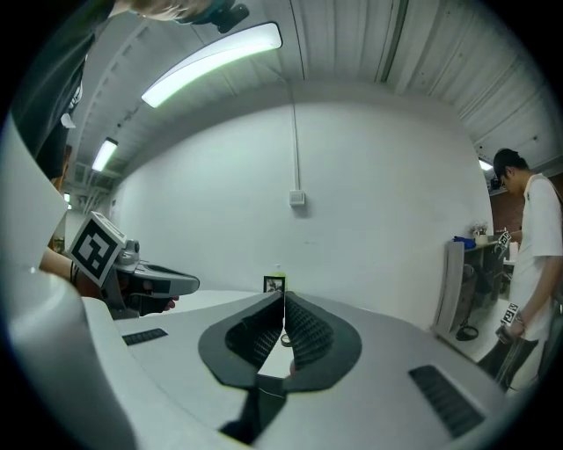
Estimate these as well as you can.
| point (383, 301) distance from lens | 63.6 centimeters. |
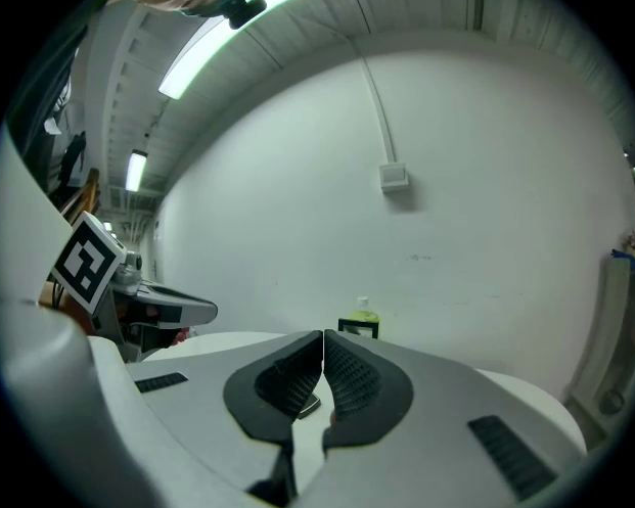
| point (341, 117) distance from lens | 55.5 centimeters. |
